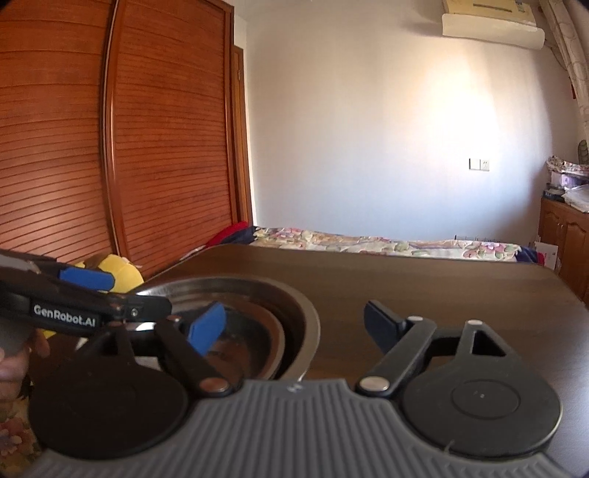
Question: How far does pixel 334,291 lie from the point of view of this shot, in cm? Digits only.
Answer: 35.7

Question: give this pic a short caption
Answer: gripper by nested bowls on a dark table

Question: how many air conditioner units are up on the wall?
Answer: just one

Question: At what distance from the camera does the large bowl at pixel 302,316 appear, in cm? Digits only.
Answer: 17.5

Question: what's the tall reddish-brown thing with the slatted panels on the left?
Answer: it looks like a wooden wardrobe with slatted doors.

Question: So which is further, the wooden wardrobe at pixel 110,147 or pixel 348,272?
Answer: wooden wardrobe at pixel 110,147

